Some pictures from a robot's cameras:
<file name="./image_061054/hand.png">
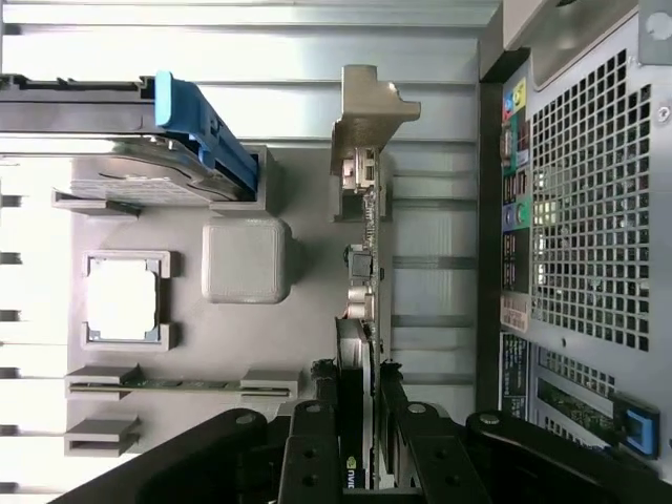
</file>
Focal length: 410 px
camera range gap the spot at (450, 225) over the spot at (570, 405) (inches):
3.6
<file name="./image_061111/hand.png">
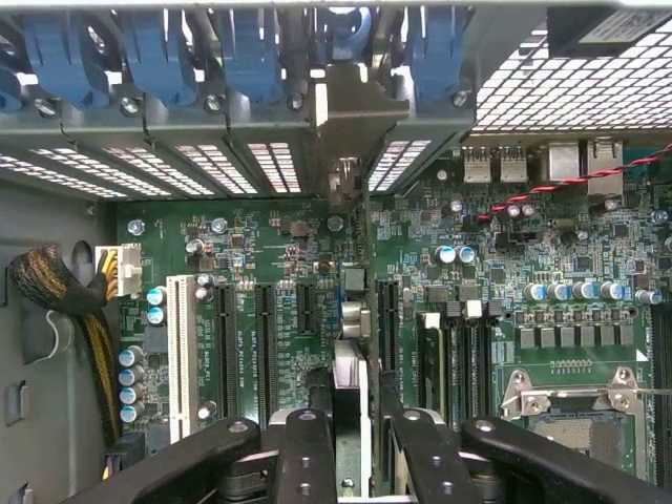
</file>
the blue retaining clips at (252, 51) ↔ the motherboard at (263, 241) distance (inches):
5.1
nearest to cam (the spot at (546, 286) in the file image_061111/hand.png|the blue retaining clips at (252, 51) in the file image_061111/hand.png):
blue retaining clips at (252, 51) in the file image_061111/hand.png
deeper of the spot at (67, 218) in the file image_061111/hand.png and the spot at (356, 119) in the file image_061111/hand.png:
spot at (67, 218) in the file image_061111/hand.png
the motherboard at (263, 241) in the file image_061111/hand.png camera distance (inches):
8.3
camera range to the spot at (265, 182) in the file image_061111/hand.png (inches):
6.8
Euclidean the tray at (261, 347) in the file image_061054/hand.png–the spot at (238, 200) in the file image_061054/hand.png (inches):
3.9
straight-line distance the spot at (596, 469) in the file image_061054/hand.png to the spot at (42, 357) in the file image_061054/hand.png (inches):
13.2
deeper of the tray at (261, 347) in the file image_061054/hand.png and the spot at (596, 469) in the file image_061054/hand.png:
tray at (261, 347) in the file image_061054/hand.png
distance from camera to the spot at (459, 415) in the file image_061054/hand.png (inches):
11.0
